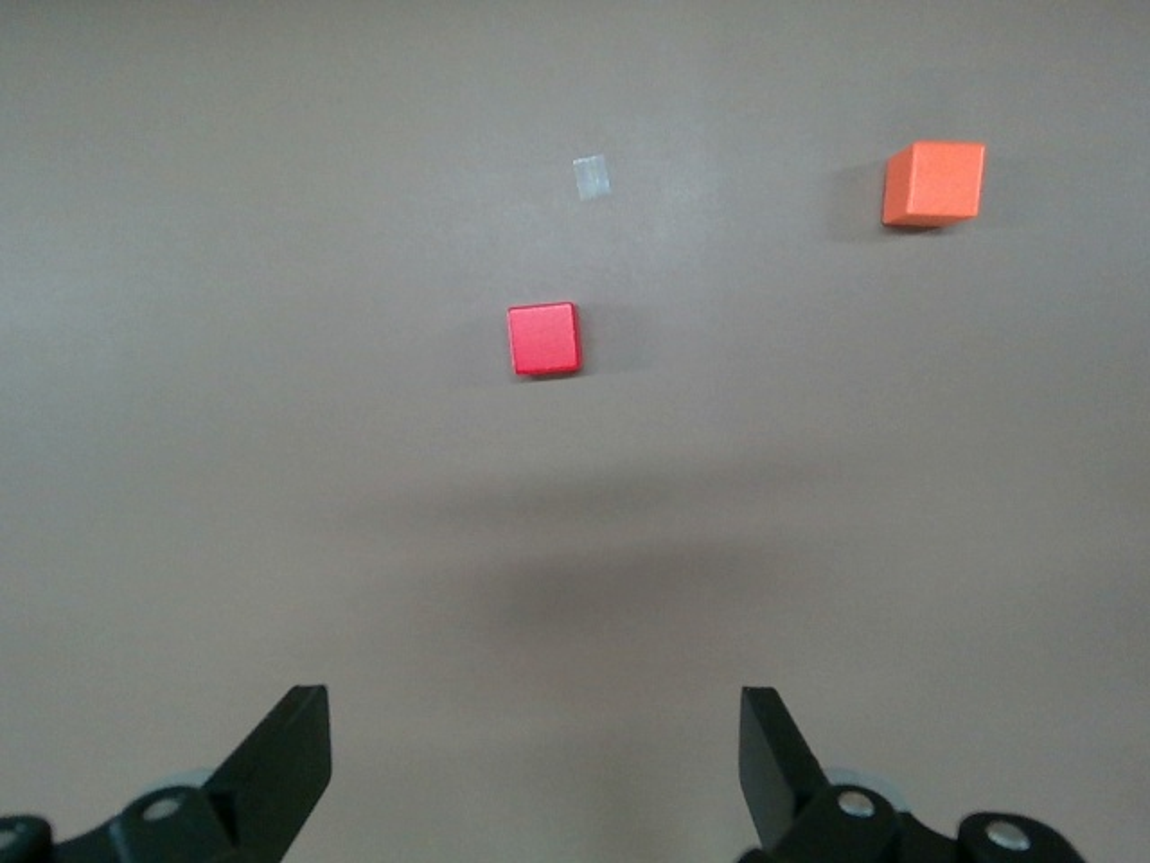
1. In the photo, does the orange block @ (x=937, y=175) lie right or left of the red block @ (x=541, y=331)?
Right.
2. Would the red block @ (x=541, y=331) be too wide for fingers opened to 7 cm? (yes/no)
No.
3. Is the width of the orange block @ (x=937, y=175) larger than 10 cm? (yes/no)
No.
